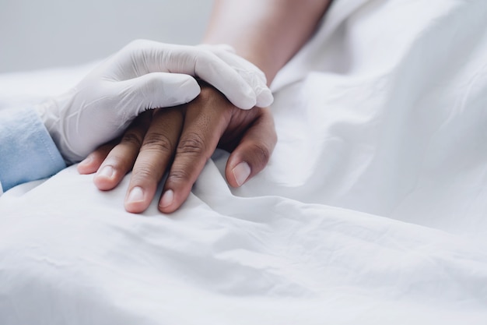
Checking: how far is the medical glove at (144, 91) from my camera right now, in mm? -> I'd estimate 503 millimetres.
